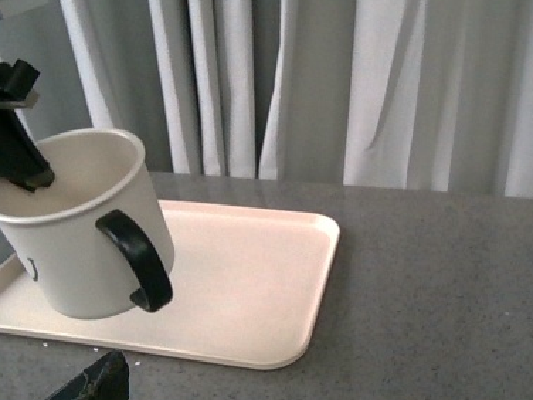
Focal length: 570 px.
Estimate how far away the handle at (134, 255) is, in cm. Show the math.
True size: about 7.2 cm
Edge pixels: (113, 210), (159, 309)
Size in the image = sqrt((159 - 113)^2 + (309 - 210)^2) = 109 px
Distance = focal length * true size / size in the image = 570 * 7.2 / 109 = 37.7 cm
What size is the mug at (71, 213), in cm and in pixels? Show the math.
True size: about 13.1 cm
Edge pixels: (49, 138), (103, 316)
Size in the image = sqrt((103 - 49)^2 + (316 - 138)^2) = 186 px
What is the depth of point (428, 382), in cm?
42.0
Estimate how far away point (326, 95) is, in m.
0.657
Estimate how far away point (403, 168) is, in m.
0.661
